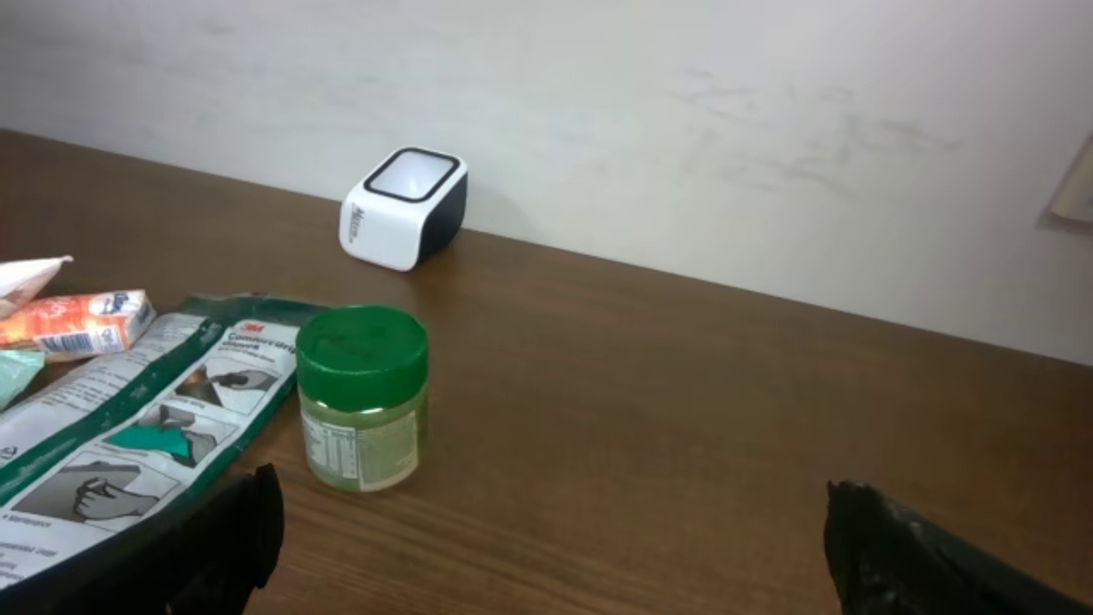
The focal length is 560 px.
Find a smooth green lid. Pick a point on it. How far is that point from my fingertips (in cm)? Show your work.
Where the fingertips would meet: at (540, 509), depth ≈ 9.5 cm
Smooth green lid: at (362, 342), depth ≈ 28.1 cm
Ahead = object depth − fingertip depth = 28.1 − 9.5 = 18.6 cm
Right of the fingertips ≈ -9.0 cm
Down from the fingertips ≈ -1.6 cm
Distance = √(ahead² + right² + down²) = √(18.6² + (-9.0)² + (-1.6)²) = 20.7 cm
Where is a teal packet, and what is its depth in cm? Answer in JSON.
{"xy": [123, 438], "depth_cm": 29.1}
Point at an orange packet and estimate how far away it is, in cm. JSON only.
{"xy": [81, 325], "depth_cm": 35.2}
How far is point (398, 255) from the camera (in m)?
0.527
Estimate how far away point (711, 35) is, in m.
0.498
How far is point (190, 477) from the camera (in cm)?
28.0
